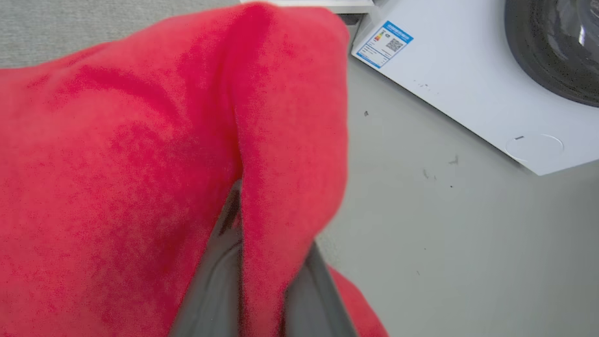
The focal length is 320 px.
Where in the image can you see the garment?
(37, 199)

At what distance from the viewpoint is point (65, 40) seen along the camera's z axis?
157 mm

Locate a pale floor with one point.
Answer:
(491,263)

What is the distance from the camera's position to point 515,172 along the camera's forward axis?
30.86 inches

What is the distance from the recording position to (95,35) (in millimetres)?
167

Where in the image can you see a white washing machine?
(491, 69)

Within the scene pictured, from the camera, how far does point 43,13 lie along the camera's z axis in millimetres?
156
